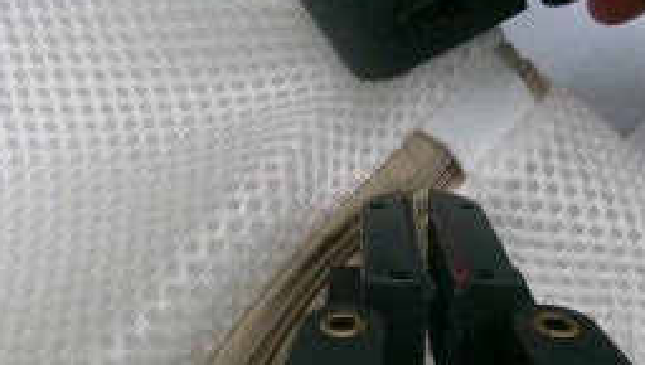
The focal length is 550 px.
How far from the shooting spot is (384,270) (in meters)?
0.079

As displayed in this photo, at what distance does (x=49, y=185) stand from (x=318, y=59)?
7.1cm

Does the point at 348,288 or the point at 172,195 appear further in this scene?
the point at 172,195

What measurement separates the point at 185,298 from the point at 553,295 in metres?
0.070

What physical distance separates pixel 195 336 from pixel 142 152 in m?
0.055

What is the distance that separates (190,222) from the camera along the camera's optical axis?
12.3 centimetres

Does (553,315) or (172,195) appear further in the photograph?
(172,195)

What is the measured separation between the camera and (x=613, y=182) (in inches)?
4.85

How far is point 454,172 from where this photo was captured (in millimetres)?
116

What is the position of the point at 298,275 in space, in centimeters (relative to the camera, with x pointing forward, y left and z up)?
(11.2, 0.5, -1.9)

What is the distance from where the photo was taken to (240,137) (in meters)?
0.137

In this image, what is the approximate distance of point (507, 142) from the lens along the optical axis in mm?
116

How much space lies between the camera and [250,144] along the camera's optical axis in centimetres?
13.1

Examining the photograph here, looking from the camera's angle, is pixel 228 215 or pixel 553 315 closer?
pixel 553 315

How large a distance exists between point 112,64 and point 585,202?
11.6 centimetres

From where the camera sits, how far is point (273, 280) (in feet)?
0.360

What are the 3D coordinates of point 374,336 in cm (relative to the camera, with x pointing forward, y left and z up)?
(6.7, -0.7, -1.9)

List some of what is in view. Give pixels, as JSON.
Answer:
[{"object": "cream-white mesh laundry bag", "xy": [66, 159]}]
